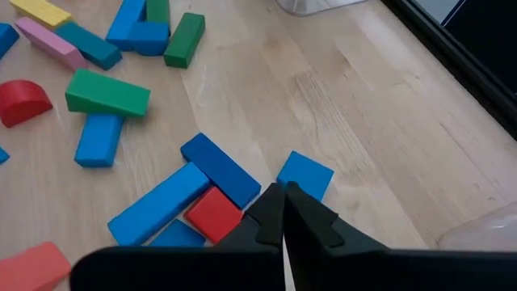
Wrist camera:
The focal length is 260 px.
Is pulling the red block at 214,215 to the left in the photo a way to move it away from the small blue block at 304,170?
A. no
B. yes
B
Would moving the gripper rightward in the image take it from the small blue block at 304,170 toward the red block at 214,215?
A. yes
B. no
B
